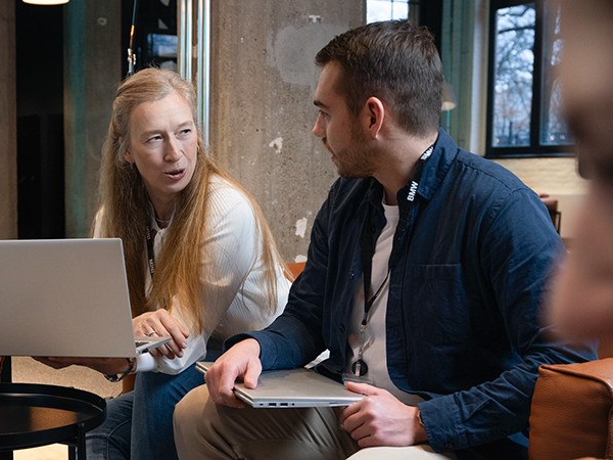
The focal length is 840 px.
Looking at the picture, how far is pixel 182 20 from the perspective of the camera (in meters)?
4.00

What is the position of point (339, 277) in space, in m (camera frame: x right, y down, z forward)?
(0.07, 0.10, 1.84)

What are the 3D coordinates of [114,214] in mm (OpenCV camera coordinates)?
(-538, -45, 2317)

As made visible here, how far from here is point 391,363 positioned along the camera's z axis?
165cm

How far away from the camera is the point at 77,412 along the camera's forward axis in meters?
1.78

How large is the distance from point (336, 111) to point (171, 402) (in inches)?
31.2

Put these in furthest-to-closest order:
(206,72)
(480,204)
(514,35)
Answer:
(514,35) > (206,72) > (480,204)

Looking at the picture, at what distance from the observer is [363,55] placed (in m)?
1.72

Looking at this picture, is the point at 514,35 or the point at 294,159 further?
the point at 514,35

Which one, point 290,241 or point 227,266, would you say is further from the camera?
point 290,241

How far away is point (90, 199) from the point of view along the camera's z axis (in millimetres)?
6730

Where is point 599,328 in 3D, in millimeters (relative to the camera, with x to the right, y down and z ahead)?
(81, 28, 250)

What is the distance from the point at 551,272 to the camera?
1454 mm

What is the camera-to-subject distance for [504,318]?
152 cm

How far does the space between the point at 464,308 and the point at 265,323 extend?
0.77m

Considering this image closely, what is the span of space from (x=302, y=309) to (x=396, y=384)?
39cm

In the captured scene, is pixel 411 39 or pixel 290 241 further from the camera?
pixel 290 241

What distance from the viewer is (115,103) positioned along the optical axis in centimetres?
229

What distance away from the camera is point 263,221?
223 centimetres

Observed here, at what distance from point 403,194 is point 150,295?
2.73ft

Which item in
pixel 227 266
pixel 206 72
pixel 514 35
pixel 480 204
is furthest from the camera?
pixel 514 35

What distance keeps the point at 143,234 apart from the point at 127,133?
0.93 feet

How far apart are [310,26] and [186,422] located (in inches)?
105
